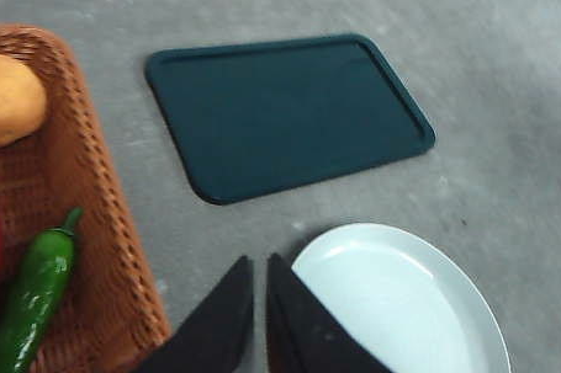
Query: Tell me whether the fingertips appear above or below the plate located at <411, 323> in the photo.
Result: above
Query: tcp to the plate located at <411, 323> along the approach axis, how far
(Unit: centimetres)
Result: 25.3
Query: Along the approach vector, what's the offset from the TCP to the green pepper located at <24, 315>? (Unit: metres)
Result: 0.158
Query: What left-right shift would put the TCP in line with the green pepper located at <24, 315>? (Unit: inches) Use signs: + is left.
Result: 5.3
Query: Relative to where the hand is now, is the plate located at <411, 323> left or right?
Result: right
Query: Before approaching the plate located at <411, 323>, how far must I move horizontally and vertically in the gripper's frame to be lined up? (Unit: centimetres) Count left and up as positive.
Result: (-11.6, -21.7)
